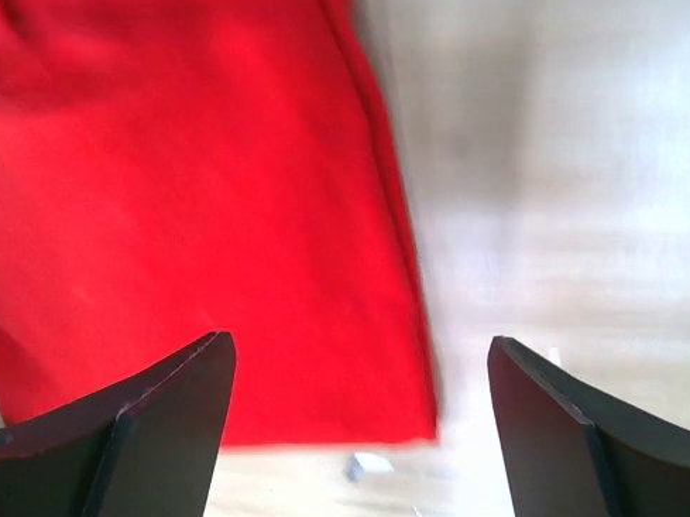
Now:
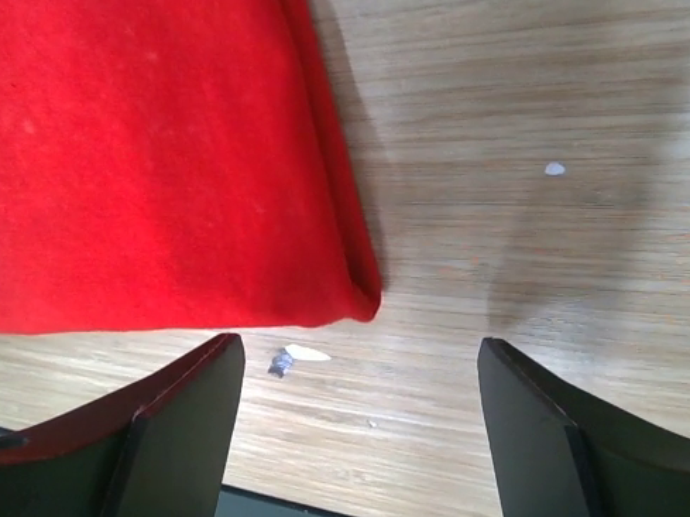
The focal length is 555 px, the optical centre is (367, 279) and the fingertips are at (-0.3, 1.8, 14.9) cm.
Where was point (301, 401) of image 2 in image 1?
[361, 499]
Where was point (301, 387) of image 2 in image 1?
[363, 488]
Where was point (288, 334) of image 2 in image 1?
[361, 449]
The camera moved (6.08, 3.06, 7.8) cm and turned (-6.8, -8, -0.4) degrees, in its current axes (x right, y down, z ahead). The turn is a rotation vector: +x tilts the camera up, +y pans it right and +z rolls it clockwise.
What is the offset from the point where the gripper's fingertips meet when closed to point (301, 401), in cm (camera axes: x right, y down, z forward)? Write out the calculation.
Match in image 1: (361, 499)
Lens distortion: small
Corrected for the turn = (361, 499) rotated by (6.8, 8, 0.4) degrees = (436, 427)
Parallax in x = 436 − 301 = 135 px
Pixels from centre = 436 − 367 = 69 px
Depth = (focal length × move right − pixels from centre × move ahead) / parallax = (555 × 6.08 − 69 × 7.8) / 135 = (3374.4 − 538.2) / 135 = 2836.2 / 135 = 21.0 cm
Right of the camera = (x − centre x) × depth / focal length = (301 − 367) × 21.0 / 555 = -2.5 cm
Down from the camera = (y − centre y) × depth / focal length = (401 − 279) × 21.0 / 555 = 4.6 cm
Offset = (right, down, depth) − fingertips = (-2.5, 4.6, 21.0) − (-0.3, 1.8, 14.9) = (-2.2, 2.8, 6.1) cm
If I closed now, would that point be between the fingertips? no
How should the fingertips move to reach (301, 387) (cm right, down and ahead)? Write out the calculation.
Match in image 1: (363, 488)
Lens distortion: small
Corrected for the turn = (363, 488) rotated by (6.8, 8, 0.4) degrees = (439, 417)
Parallax in x = 439 − 301 = 138 px
Pixels from centre = 439 − 367 = 72 px
Depth = (focal length × move right − pixels from centre × move ahead) / parallax = (555 × 6.08 − 72 × 7.8) / 138 = (3374.4 − 561.6) / 138 = 2812.8 / 138 = 20.4 cm
Right of the camera = (x − centre x) × depth / focal length = (301 − 367) × 20.4 / 555 = -2.4 cm
Down from the camera = (y − centre y) × depth / focal length = (387 − 279) × 20.4 / 555 = 4.0 cm
Offset = (right, down, depth) − fingertips = (-2.4, 4.0, 20.4) − (-0.3, 1.8, 14.9) = (-2.1, 2.2, 5.5) cm
If I closed now, would that point be between the fingertips? no
